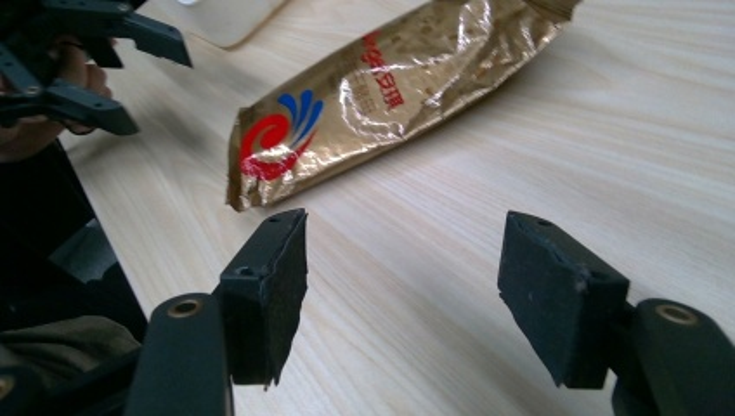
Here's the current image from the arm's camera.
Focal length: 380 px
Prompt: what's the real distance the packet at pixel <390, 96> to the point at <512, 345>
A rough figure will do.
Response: Roughly 0.13 m.

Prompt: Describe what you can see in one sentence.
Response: A shiny gold packet with red and blue markings lies on a pale wood-grain table beyond my open black gripper jaws, with another black gripper held by a hand at the upper left.

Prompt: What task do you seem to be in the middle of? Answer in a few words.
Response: Probably reaching to pick up a packet.

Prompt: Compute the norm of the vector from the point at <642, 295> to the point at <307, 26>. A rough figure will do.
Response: Roughly 0.30 m.

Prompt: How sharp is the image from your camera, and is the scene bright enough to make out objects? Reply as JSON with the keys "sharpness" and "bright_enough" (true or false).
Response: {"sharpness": "slightly soft", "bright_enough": true}

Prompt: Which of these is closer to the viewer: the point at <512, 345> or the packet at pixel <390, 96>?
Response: The point at <512, 345>.

